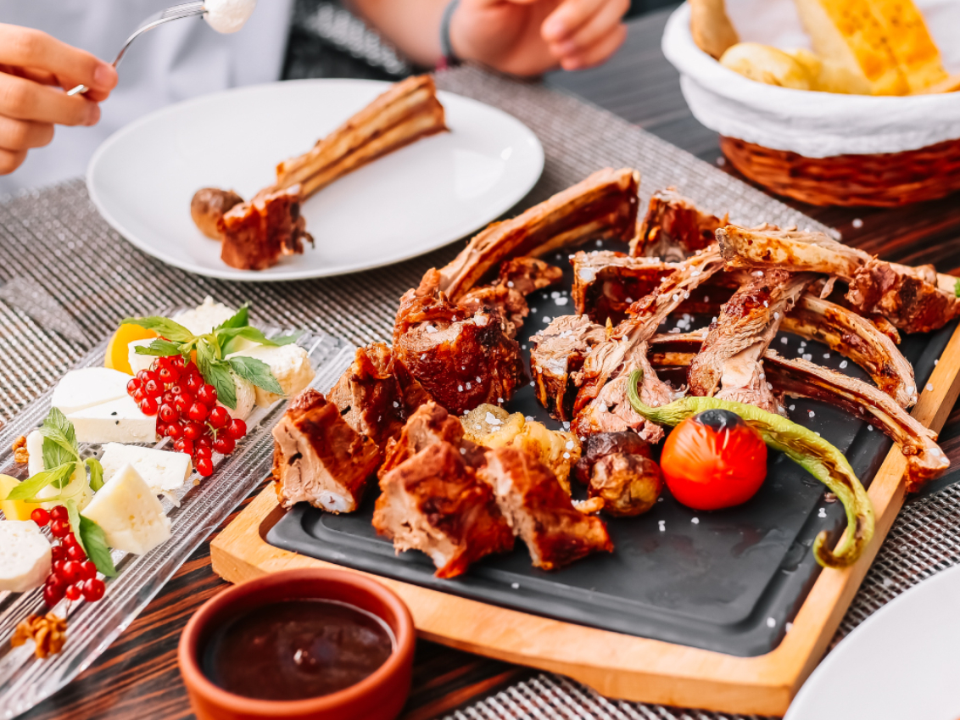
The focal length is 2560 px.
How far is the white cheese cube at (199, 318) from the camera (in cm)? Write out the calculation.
Opposite edges: (171, 319), (236, 310)
Real size ≈ 3.2 cm
Apparent size = √((236 - 171)² + (319 - 310)²) = 66 px
Distance from the camera = focal length × real size / apparent size = 2560 × 3.2 / 66 = 124.1 cm
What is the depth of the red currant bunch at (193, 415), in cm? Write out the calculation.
Opposite edges: (153, 362), (229, 454)
Real size ≈ 5.5 cm
Apparent size = √((229 - 153)² + (454 - 362)²) = 119 px
Distance from the camera = focal length × real size / apparent size = 2560 × 5.5 / 119 = 118.3 cm
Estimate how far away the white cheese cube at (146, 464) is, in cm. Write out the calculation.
Opposite edges: (100, 459), (190, 473)
Real size ≈ 4.1 cm
Apparent size = √((190 - 100)² + (473 - 459)²) = 91 px
Distance from the camera = focal length × real size / apparent size = 2560 × 4.1 / 91 = 115.3 cm
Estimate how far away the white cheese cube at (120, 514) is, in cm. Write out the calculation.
Opposite edges: (112, 474), (168, 539)
Real size ≈ 3.7 cm
Apparent size = √((168 - 112)² + (539 - 474)²) = 86 px
Distance from the camera = focal length × real size / apparent size = 2560 × 3.7 / 86 = 110.1 cm
